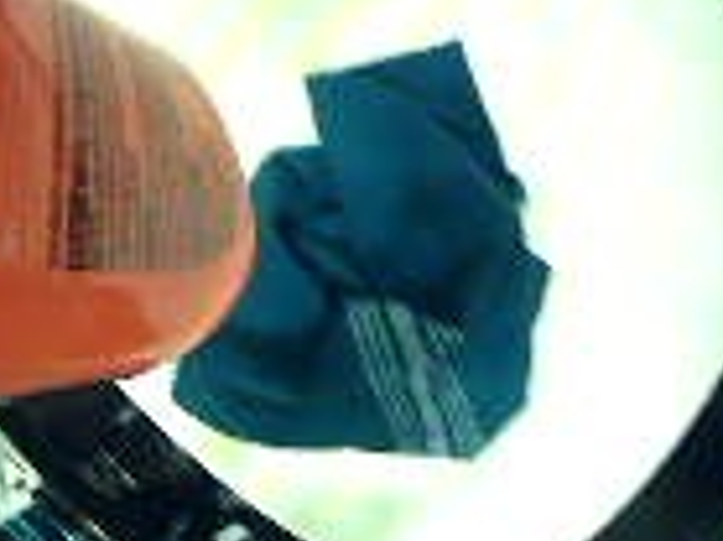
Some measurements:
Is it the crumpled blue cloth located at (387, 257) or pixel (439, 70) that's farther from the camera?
pixel (439, 70)
